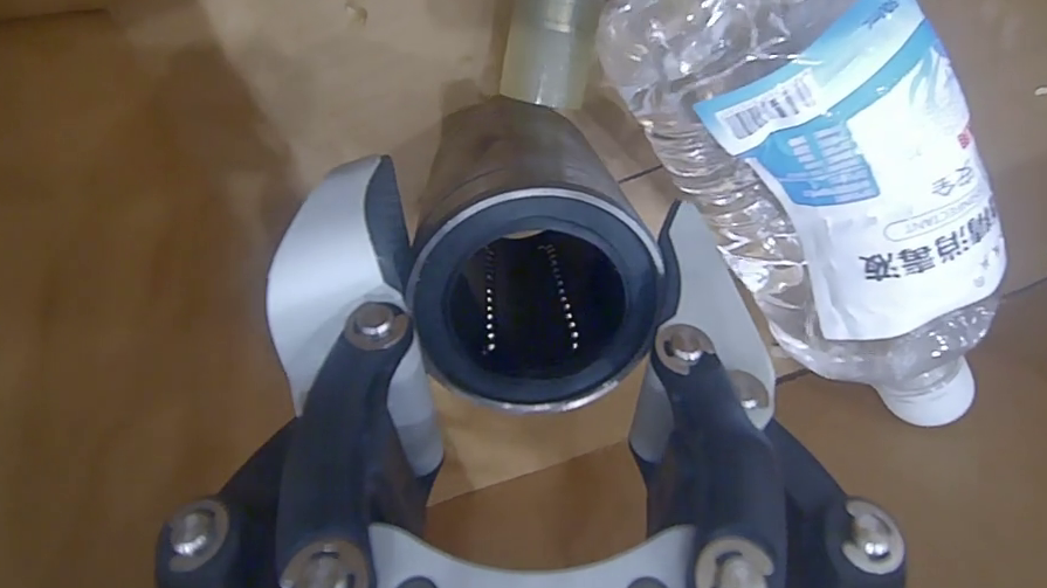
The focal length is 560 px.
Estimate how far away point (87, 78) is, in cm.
13.6
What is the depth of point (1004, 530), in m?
0.155
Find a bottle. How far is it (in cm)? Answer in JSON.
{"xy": [778, 61], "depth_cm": 12.4}
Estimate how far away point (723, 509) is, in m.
0.070
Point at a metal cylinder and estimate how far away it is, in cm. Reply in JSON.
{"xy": [534, 288], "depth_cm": 12.3}
